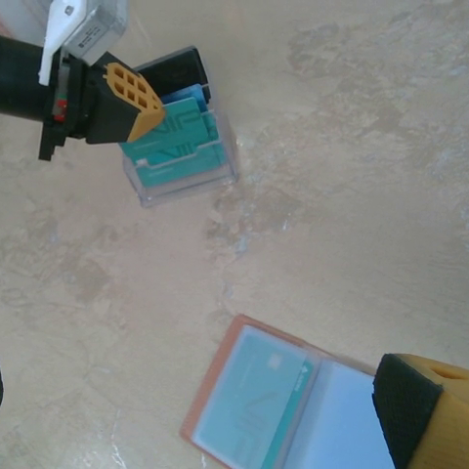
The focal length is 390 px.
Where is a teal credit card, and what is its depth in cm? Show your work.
Location: (255, 403)
Opposite edges: (215, 385), (295, 420)
Span in pixels = √((295 − 215)² + (420 − 385)²) = 87 px
Actual span ≈ 6.3 cm
Distance from the camera = focal length × actual span / span in pixels = 390 × 6.3 / 87 = 28.2 cm
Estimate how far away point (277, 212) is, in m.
0.355
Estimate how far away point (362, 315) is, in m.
0.289
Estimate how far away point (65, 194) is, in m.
0.470
